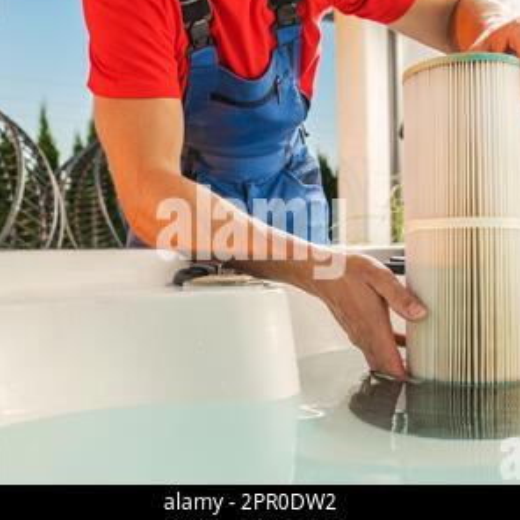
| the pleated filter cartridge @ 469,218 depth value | 106.0 centimetres |
